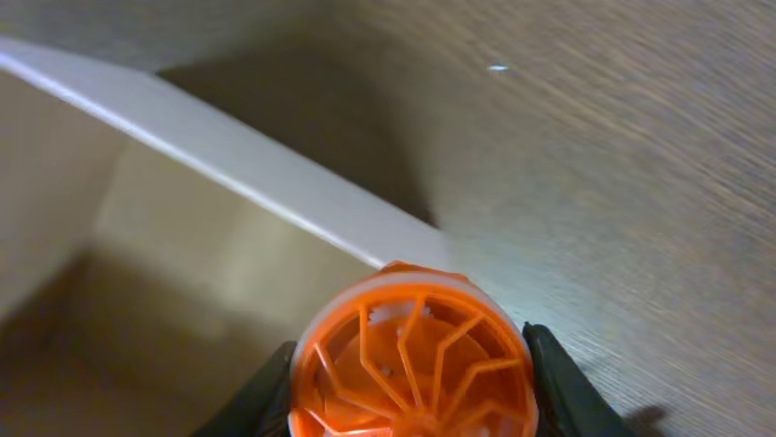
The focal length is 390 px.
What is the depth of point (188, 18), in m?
0.210
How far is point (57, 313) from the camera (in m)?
0.249
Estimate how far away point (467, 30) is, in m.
0.203
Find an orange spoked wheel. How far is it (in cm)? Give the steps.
Pixel: (414, 369)
Edge pixels: (296, 350), (526, 350)
Span in the image = 526 − 296 = 230 px
True span ≈ 4.8 cm
Distance from the camera = focal length × true span ÷ span in the image = 390 × 4.8 ÷ 230 = 8.1 cm
